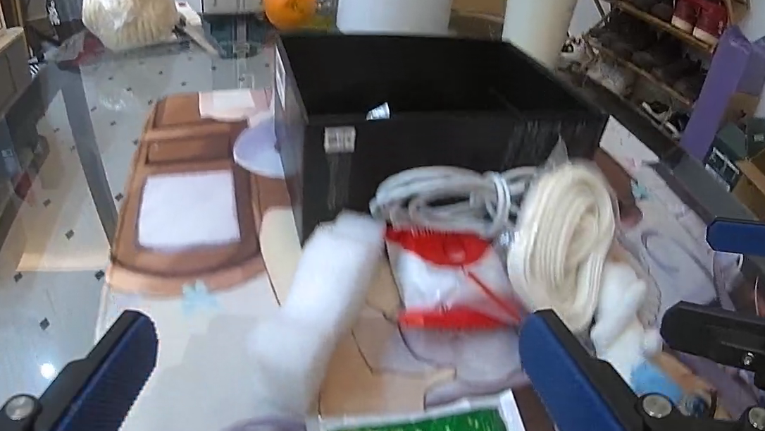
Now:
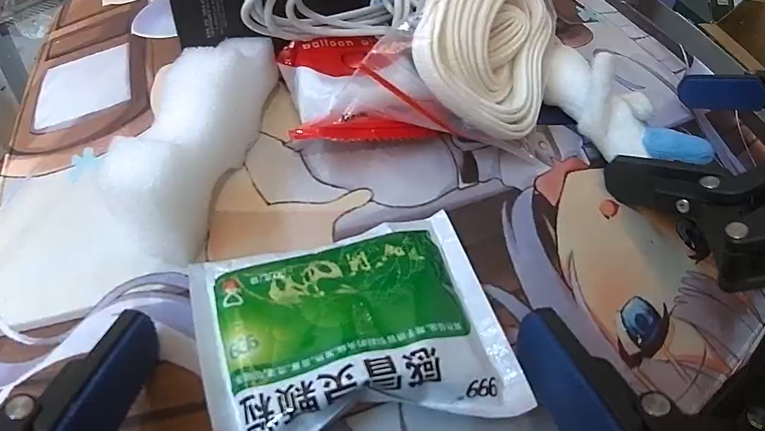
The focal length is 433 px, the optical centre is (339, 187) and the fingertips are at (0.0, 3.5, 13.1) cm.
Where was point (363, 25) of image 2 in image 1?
[464, 220]
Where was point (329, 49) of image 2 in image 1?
[433, 238]
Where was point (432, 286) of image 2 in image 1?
out of view
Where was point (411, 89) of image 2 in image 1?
[498, 288]
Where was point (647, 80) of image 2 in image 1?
[682, 261]
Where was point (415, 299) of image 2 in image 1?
out of view
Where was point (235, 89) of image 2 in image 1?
[361, 276]
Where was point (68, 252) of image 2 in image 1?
[184, 383]
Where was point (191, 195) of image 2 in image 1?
[320, 366]
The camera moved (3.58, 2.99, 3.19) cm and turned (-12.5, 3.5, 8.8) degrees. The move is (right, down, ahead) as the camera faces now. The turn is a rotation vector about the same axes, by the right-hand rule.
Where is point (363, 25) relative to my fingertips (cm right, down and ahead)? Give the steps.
Same point in image 1: (464, 220)
Lens distortion: too large to triangulate
Estimated depth ≈ 16.7 cm
Right of the camera ≈ 0.9 cm
Down from the camera ≈ -6.6 cm
Offset = (right, down, depth) - fingertips = (0.9, -6.6, 16.7) - (0.0, 3.5, 13.1) = (0.9, -10.1, 3.6) cm
Would closing now pinch that exact spot? no
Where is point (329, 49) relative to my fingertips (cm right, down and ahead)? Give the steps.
Same point in image 1: (433, 238)
Lens distortion: small
With the camera's turn undone = (433, 238) rotated by (12.5, -3.5, -8.8) degrees = (405, 131)
Parallax in y = 131 - 49 = 82 px
Pixels from centre = 131 - 187 = -56 px
Depth = (focal length × move down - pixels from centre × move ahead) / parallax = (433 × 2.99 - (-56) × 3.19) / 82 = (1294.67 - (-178.64)) / 82 = 1473.31 / 82 = 18.0 cm
Right of the camera ≈ -0.5 cm
Down from the camera ≈ -5.9 cm
Offset = (right, down, depth) - fingertips = (-0.5, -5.9, 18.0) - (0.0, 3.5, 13.1) = (-0.5, -9.4, 4.9) cm
Would closing now pinch that exact spot? no
